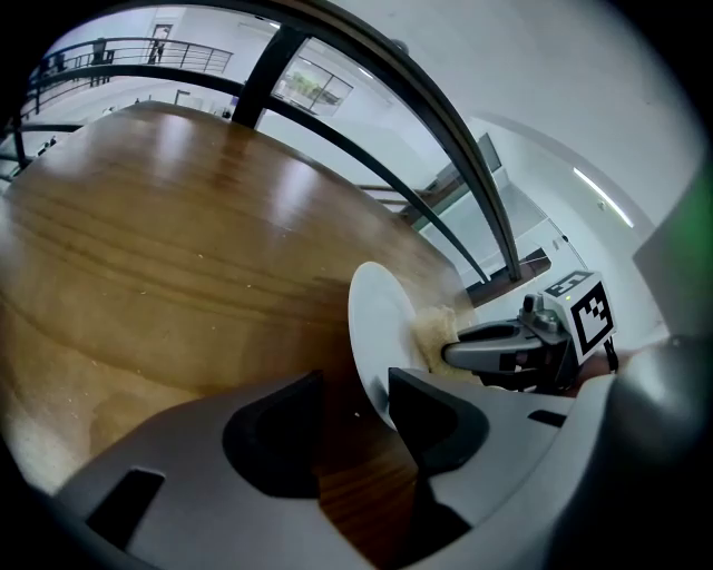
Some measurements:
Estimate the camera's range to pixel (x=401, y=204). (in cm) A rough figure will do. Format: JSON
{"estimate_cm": 207}
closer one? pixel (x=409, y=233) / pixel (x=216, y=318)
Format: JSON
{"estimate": "pixel (x=216, y=318)"}
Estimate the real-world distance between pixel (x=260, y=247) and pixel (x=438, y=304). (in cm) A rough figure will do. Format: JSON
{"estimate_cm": 30}
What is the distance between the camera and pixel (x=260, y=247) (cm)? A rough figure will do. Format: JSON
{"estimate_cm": 12}
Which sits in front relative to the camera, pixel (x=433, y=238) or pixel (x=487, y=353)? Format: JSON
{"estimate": "pixel (x=487, y=353)"}
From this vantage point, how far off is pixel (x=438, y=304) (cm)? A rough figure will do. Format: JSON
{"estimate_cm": 30}
